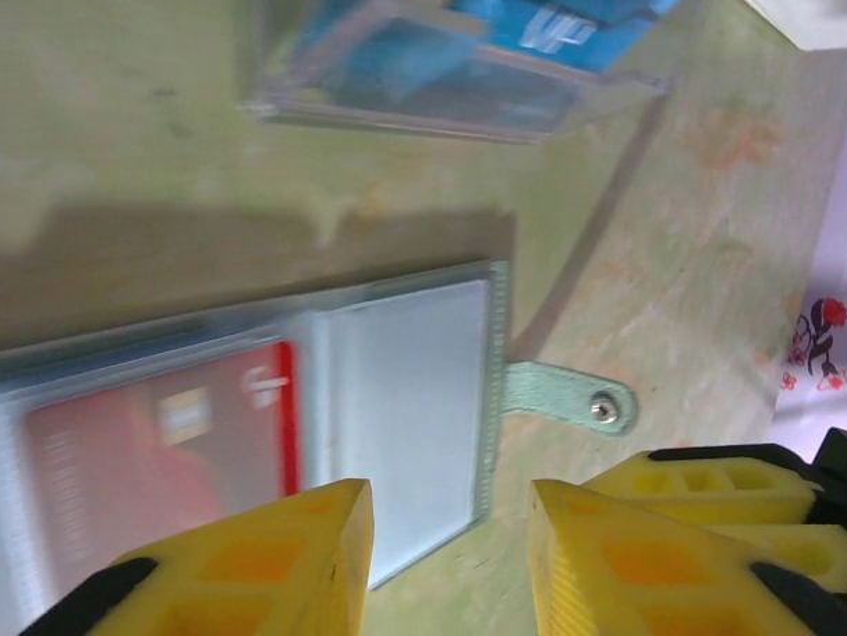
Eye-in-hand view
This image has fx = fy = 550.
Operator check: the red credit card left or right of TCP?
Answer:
left
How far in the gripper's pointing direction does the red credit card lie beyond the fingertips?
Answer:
roughly 10 millimeters
